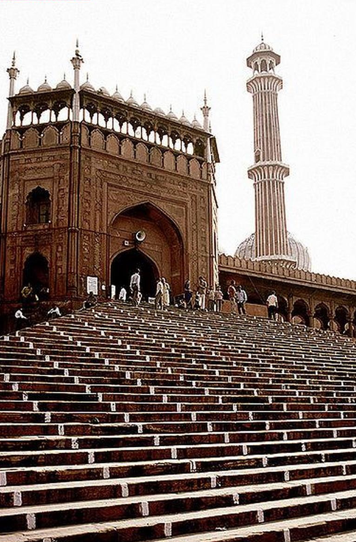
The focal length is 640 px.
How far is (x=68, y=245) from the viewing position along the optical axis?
685 inches

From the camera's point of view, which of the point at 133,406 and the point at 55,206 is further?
the point at 55,206

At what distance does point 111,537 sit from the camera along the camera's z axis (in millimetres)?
3392

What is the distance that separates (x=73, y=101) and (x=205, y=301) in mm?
7041

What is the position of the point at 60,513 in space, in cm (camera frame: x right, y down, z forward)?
(-64, 133, 350)

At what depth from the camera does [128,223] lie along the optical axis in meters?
19.4

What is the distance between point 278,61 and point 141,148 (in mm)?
18790

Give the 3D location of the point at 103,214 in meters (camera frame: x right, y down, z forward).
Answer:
(-2.12, -1.61, 18.29)

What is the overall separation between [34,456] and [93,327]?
23.7 feet

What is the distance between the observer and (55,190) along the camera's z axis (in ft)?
59.1

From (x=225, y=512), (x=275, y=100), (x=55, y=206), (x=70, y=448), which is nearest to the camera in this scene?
(x=225, y=512)

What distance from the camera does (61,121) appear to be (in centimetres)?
1874

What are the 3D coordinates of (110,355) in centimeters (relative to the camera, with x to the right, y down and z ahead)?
(-95, 119, 899)

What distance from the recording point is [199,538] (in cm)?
353

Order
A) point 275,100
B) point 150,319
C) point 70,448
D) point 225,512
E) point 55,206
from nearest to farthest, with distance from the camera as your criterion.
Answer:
point 225,512 → point 70,448 → point 150,319 → point 55,206 → point 275,100

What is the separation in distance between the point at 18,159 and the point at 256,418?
546 inches

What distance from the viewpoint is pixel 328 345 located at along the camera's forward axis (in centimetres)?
1457

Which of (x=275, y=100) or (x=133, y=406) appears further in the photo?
(x=275, y=100)

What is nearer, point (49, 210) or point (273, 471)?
point (273, 471)

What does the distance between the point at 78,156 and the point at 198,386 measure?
38.8ft

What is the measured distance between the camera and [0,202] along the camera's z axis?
18.5 metres

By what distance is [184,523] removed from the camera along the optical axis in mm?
3665

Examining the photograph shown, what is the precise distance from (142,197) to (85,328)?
872 cm
